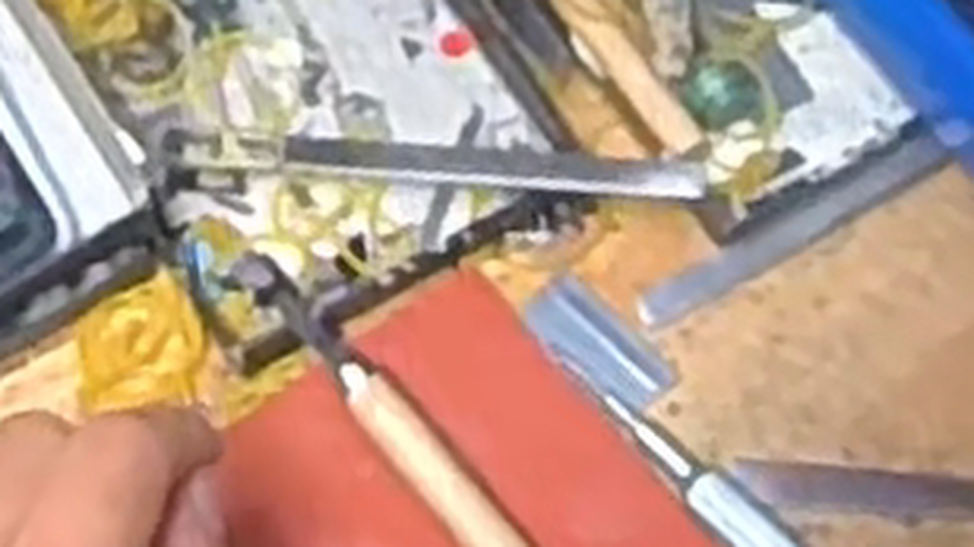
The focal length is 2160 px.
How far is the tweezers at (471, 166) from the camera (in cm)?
52.4
